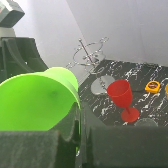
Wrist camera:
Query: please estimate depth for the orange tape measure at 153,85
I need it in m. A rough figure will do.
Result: 0.67 meters
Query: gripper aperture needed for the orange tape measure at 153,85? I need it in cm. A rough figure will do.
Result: 6 centimeters
